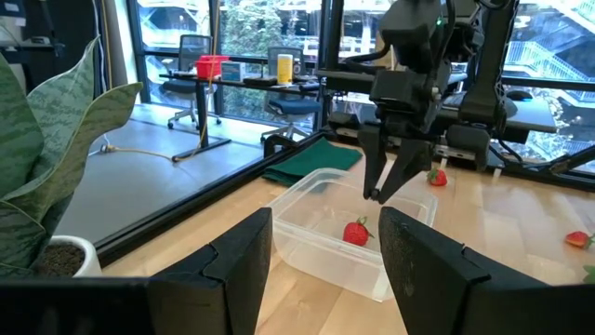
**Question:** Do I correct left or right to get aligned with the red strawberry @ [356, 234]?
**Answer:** right

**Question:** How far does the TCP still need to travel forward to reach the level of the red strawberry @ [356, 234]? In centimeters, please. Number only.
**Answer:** 23.2

